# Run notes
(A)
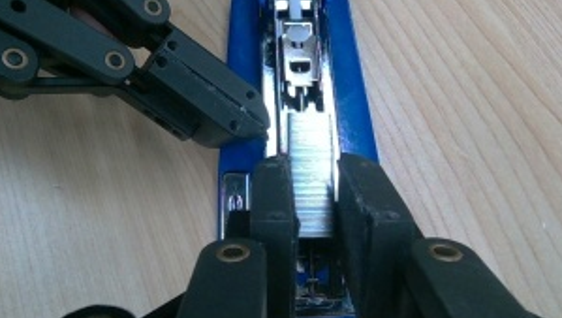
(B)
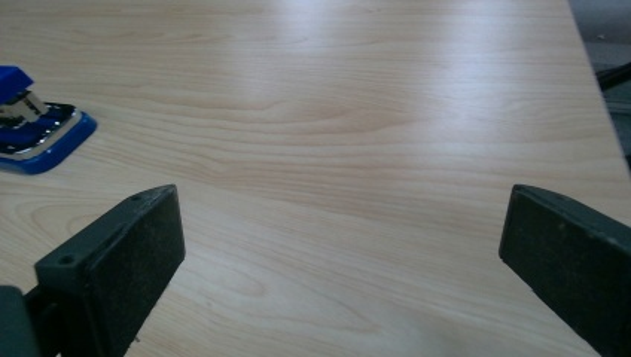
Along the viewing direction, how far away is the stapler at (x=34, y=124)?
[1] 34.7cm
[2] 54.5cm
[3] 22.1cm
3
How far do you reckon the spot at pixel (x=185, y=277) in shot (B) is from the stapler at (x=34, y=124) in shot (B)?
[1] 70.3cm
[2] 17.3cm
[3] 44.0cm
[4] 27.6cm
2
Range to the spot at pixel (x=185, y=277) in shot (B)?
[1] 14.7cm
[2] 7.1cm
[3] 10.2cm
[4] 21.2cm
1
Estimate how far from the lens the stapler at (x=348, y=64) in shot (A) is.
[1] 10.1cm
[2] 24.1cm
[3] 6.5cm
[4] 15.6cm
4
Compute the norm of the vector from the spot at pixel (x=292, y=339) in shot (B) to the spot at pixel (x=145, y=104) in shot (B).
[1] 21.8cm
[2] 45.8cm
1
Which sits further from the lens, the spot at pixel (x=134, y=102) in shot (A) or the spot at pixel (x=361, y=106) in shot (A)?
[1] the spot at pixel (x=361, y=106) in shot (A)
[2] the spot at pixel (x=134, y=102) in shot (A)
1
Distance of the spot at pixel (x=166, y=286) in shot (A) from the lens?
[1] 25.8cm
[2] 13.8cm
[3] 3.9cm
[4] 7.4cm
2
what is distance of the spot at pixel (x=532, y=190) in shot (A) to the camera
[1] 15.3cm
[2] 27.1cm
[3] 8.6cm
1
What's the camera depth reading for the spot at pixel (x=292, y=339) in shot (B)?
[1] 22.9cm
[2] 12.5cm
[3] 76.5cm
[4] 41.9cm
2
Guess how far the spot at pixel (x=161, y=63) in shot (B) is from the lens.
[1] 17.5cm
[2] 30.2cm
2
